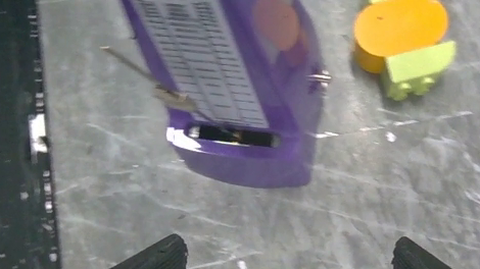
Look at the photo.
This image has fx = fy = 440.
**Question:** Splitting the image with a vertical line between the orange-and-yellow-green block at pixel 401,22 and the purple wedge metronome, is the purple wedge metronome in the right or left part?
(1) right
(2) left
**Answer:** 2

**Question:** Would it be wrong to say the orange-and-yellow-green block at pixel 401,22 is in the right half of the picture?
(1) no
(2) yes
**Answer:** 1

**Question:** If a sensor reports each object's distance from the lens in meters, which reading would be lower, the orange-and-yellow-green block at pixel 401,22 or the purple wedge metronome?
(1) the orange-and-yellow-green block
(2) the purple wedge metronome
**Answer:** 2

